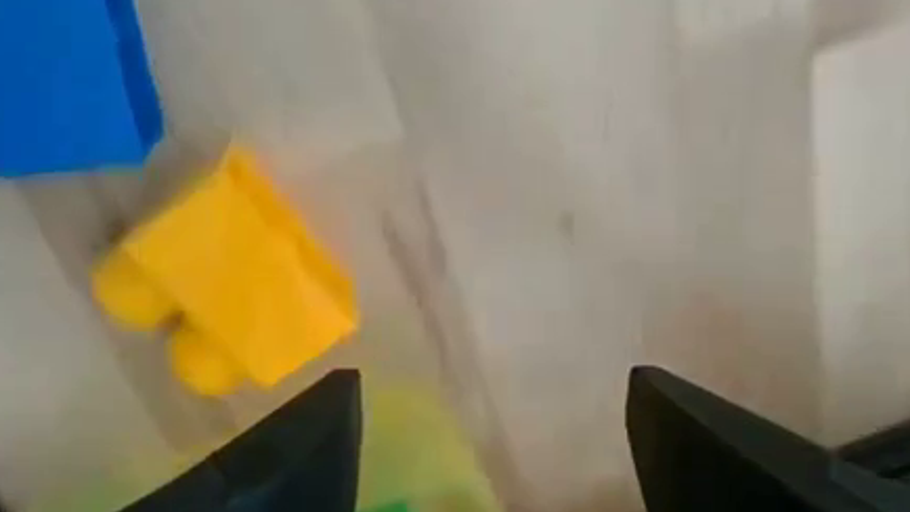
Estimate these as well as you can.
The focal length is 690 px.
Operator: from the fingertips, is the yellow block seen at [221, 275] under 60 mm away
Yes or no?
Robot: no
Operator: In the wrist view, how should the gripper be shifted to sit in line with the blue block seen at [11, 34]? Answer in a sentence.
Robot: To face the blue block seen at [11, 34] head-on, the hand should translate 111 mm left and 55 mm up.
Operator: After going 100 mm forward, am I still short of the blue block seen at [11, 34]? Yes or no?
Robot: no
